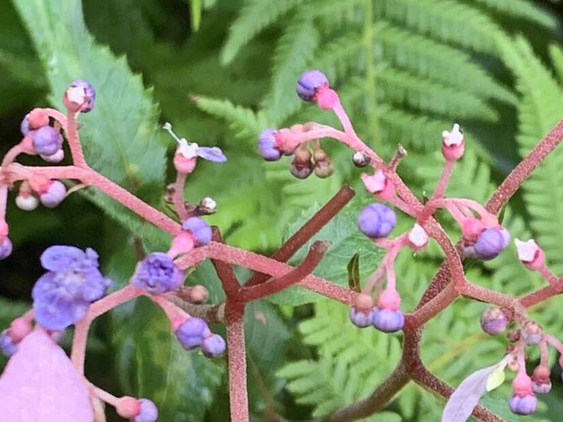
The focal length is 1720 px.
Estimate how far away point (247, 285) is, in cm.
26.3
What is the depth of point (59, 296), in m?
0.227
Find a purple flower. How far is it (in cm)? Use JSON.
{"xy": [66, 286], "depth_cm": 22.7}
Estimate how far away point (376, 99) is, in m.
0.398
